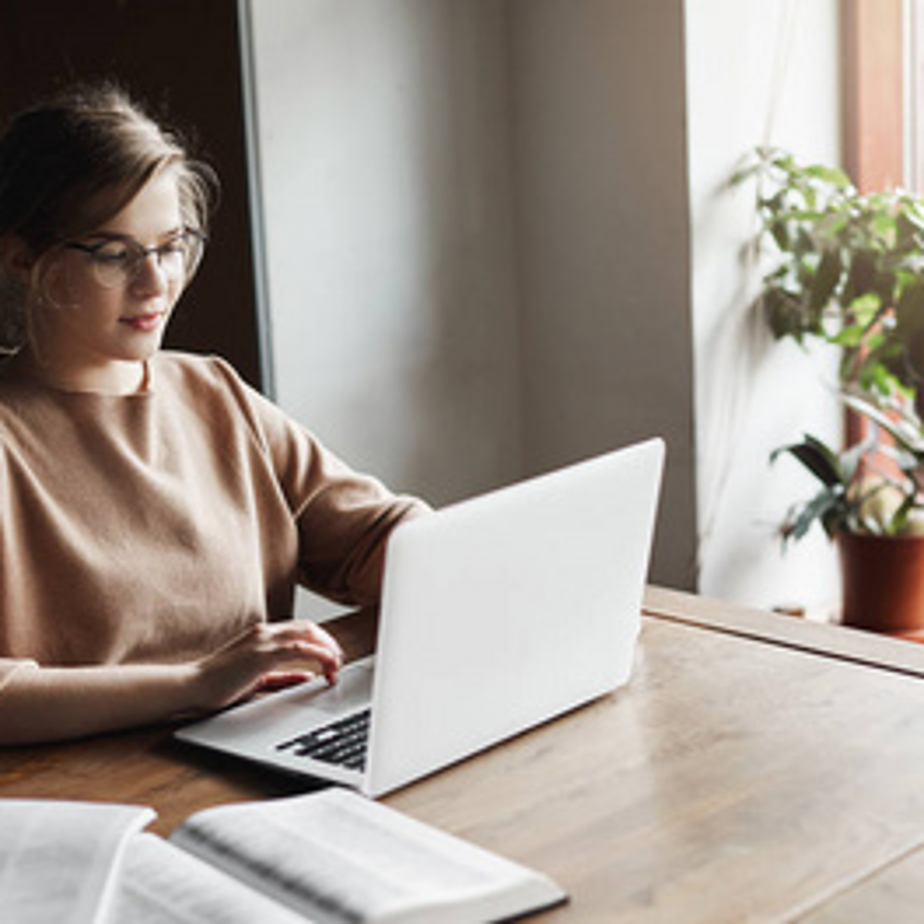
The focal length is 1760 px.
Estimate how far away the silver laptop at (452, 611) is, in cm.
142.8
